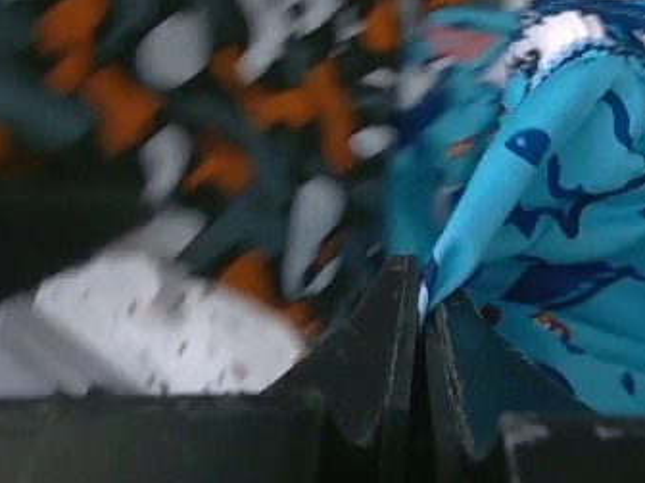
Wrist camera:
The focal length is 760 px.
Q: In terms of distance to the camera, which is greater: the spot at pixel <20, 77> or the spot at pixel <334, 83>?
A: I think the spot at pixel <334, 83>.
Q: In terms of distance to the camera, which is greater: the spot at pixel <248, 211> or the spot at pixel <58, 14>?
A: I think the spot at pixel <248, 211>.
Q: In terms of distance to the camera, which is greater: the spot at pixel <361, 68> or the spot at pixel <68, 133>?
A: I think the spot at pixel <361, 68>.
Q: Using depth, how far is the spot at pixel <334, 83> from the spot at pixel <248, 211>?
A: About 74 millimeters apart.
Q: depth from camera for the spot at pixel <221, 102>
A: Depth: 293 millimeters.
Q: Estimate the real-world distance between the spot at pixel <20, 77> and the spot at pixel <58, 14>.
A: I get 23 millimeters.
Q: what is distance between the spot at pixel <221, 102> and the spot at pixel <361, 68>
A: Estimated: 87 millimeters.
